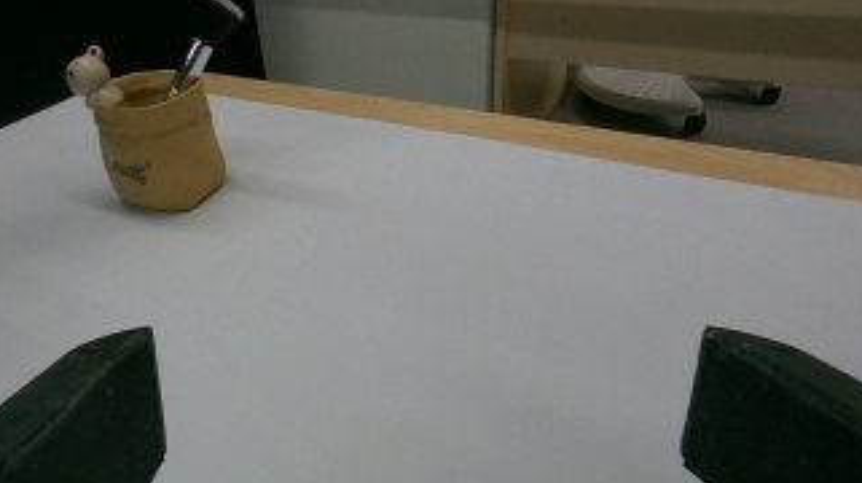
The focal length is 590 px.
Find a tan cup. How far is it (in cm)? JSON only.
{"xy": [162, 156], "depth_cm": 38.6}
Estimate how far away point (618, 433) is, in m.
0.239
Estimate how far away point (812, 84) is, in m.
1.176
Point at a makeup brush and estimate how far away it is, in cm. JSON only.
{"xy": [213, 25], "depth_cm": 37.5}
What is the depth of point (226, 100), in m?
0.583
